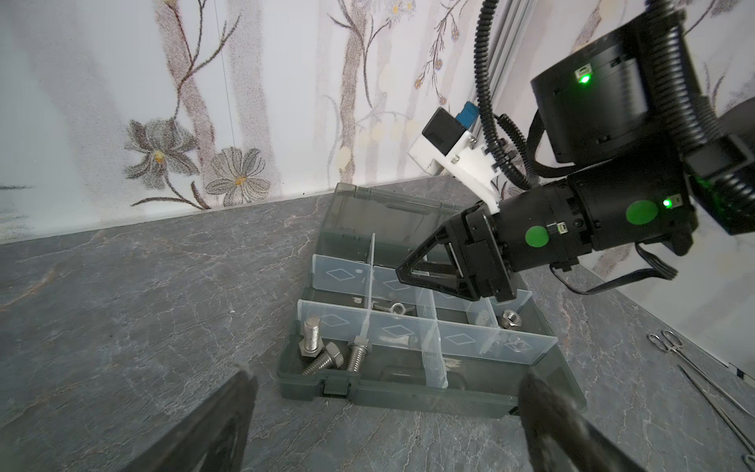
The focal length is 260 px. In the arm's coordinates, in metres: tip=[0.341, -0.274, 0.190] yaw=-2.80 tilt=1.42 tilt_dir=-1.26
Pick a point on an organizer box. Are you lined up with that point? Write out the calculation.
Organizer box: at (407, 394)
Spot straight below the gripper: below the picture
Gap right in the picture ≈ 0.051 m
Gap up in the picture ≈ 0.064 m
Picture right, in the arm's axes = (cos(yaw), sin(yaw)) = (cos(-2.80), sin(-2.80)) = (-0.942, -0.335)
Picture up, in the arm's axes = (-sin(yaw), cos(yaw)) = (0.335, -0.942)
Move = gap right × picture right + gap up × picture up = 0.051 × (-0.942, -0.335) + 0.064 × (0.335, -0.942) = (-0.027, -0.077) m
New position = tip + move = (0.341, -0.274) + (-0.027, -0.077) = (0.314, -0.351) m
Distance to move = √((-0.027)² + (-0.077)²) = 0.082 m
Lined up (within 0.02 m)? 0.082 ≥ 0.02, so no
